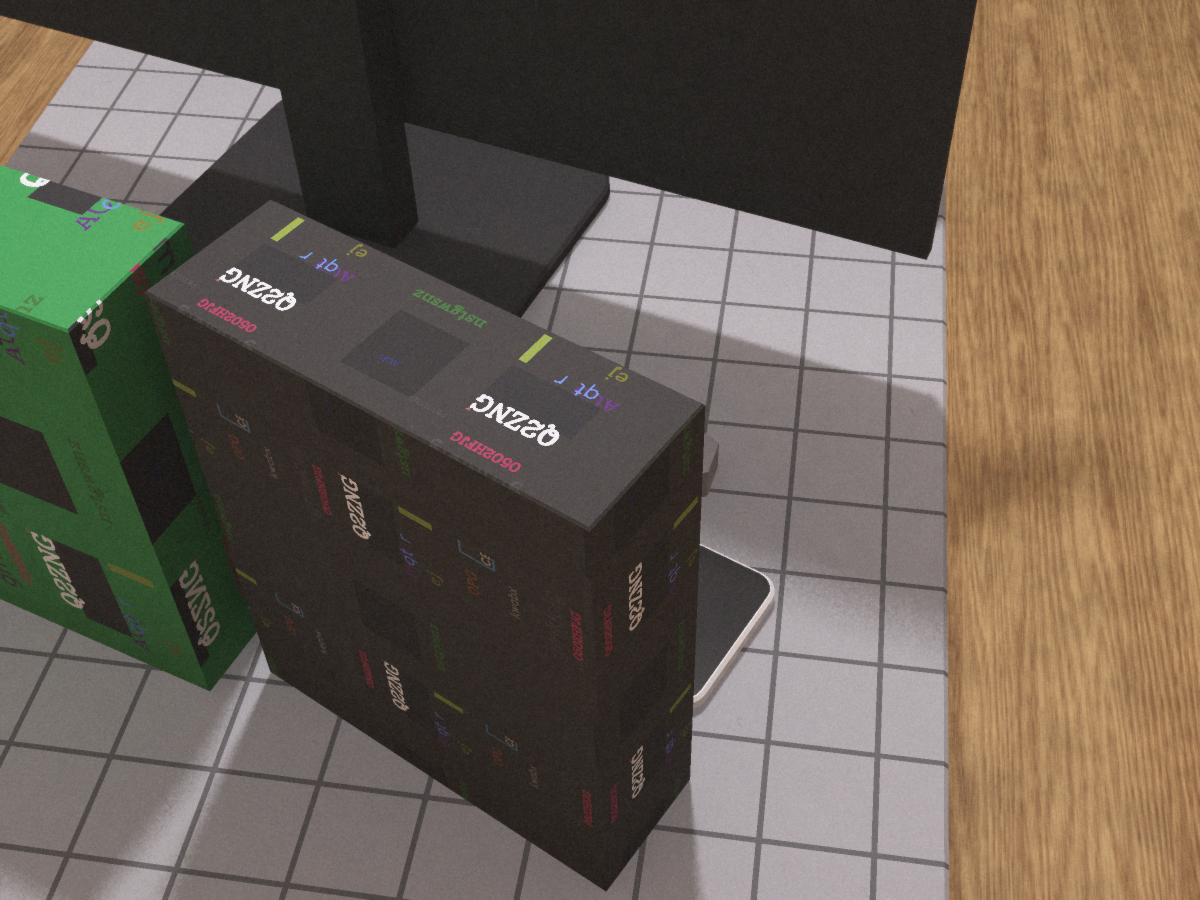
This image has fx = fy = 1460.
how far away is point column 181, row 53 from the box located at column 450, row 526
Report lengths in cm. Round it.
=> approximately 47 centimeters
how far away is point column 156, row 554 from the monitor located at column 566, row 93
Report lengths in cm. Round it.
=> approximately 30 centimeters
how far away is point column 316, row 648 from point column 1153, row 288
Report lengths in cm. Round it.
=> approximately 168 centimeters
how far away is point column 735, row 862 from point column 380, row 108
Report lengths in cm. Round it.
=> approximately 40 centimeters
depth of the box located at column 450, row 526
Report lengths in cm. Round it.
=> approximately 43 centimeters
